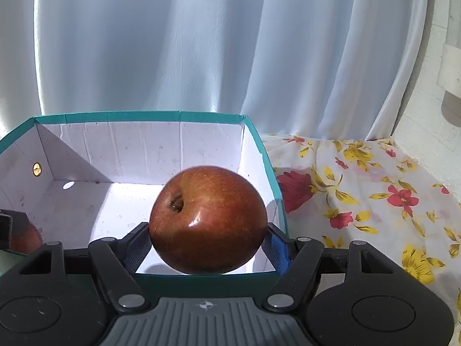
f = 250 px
Prompt: After a pan to centre the teal box at <104, 168> that goes twice as far as needed, on which side of centre does the teal box at <104, 168> end up, right or left?
Response: right

Prompt: After mirroring the image top-to-bottom, is the teal box at <104, 168> on the right or left side?
Response: left

